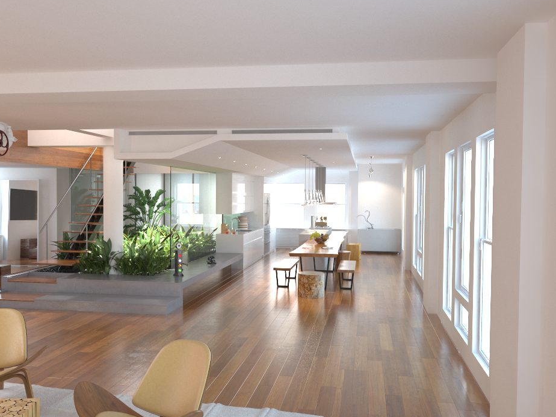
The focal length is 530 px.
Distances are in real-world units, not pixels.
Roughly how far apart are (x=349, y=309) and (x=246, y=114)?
11.7 feet

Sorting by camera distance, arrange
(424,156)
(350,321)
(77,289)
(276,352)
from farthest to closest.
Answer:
(424,156) → (77,289) → (350,321) → (276,352)

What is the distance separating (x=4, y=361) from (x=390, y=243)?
12.9m

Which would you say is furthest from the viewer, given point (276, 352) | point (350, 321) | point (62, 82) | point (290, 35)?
point (350, 321)

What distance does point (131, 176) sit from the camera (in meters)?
13.6

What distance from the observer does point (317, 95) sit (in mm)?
4697

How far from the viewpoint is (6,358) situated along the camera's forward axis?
4484mm

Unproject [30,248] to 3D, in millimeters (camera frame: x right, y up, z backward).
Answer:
(-5936, -953, -12807)

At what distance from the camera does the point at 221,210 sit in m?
12.6

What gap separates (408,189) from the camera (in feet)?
41.2

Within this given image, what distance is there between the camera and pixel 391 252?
16.5m

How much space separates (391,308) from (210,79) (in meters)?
5.19

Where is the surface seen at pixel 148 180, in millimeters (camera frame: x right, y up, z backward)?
(-3306, 721, -13625)

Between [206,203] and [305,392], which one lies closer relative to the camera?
[305,392]

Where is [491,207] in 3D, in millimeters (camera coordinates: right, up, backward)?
(2027, 11, -5062)

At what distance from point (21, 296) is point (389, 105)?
20.9 feet

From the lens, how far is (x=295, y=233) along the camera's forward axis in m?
17.5

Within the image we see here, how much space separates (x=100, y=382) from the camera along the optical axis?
4.95 meters

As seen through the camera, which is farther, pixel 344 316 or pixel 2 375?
pixel 344 316

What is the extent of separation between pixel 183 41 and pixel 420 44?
1.63 meters

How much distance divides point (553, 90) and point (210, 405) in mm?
3407

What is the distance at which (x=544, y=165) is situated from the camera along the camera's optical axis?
320 centimetres

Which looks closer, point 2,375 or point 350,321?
point 2,375
